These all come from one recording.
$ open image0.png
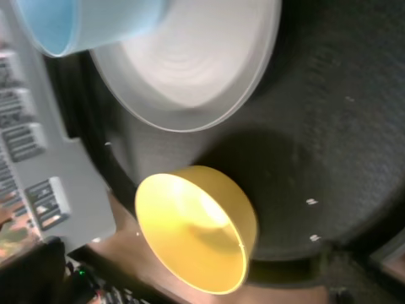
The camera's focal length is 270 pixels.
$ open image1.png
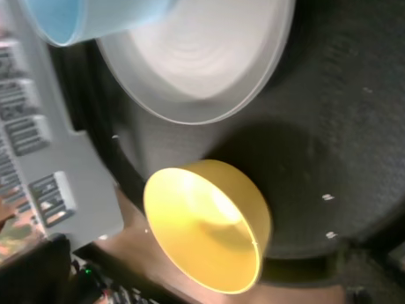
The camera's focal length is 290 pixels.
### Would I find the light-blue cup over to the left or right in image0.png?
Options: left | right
left

